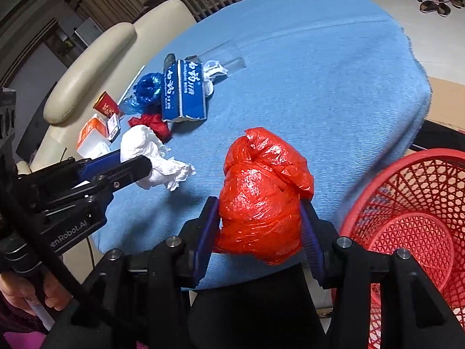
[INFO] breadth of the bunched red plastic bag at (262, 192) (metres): 0.044
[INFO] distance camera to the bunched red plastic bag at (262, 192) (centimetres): 10.6
